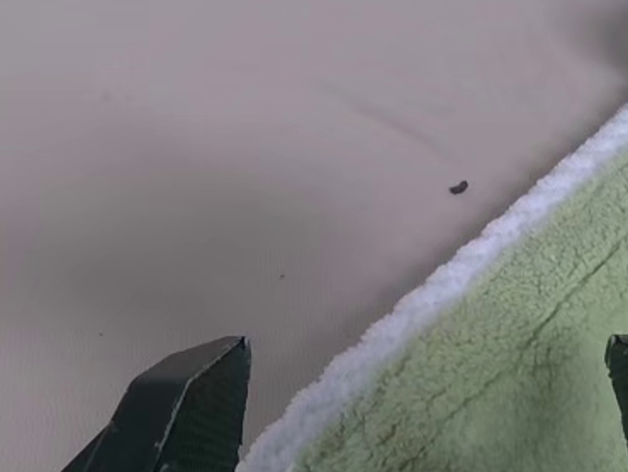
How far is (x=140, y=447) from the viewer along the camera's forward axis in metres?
0.067

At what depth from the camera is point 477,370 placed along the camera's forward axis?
10.6cm

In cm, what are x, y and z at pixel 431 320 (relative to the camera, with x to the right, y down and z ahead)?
(2.0, 1.4, 11.2)

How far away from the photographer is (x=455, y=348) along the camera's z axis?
0.108m

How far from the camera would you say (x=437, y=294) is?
0.378ft

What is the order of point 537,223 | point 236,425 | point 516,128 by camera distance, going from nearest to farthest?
point 236,425
point 537,223
point 516,128

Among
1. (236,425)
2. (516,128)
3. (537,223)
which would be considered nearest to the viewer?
(236,425)

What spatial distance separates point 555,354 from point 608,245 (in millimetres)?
25

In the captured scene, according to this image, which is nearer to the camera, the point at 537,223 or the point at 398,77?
the point at 537,223

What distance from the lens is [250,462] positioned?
100 millimetres

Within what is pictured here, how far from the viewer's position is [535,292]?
114 millimetres

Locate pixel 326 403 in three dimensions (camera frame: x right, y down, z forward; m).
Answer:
(0.002, 0.026, 0.103)

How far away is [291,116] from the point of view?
0.173 metres

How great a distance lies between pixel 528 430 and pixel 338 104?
0.101 meters

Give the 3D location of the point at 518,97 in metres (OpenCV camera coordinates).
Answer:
(0.053, -0.036, 0.174)

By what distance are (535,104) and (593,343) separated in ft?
0.267

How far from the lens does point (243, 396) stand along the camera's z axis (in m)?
0.092

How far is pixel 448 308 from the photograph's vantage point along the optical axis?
0.371ft

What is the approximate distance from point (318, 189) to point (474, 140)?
4.1 centimetres

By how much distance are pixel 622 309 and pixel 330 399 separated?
5.5 cm
